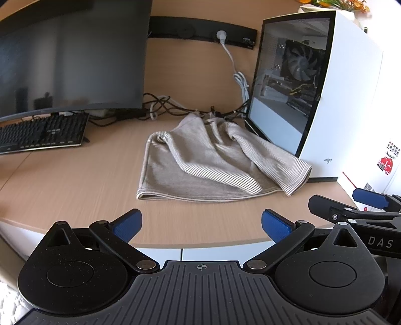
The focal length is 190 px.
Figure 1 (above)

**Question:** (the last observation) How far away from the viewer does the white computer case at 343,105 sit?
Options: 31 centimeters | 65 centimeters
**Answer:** 31 centimeters

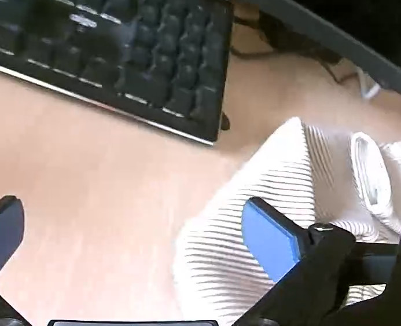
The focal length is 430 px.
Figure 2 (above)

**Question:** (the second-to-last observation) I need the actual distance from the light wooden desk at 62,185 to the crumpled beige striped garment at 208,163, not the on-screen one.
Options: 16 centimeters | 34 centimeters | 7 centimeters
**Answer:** 34 centimeters

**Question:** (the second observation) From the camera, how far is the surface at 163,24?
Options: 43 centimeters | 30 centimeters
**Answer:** 30 centimeters

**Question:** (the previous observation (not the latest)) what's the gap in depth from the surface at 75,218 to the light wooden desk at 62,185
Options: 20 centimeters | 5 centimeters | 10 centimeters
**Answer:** 5 centimeters

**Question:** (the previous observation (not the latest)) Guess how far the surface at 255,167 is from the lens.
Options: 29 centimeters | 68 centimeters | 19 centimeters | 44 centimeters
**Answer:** 44 centimeters

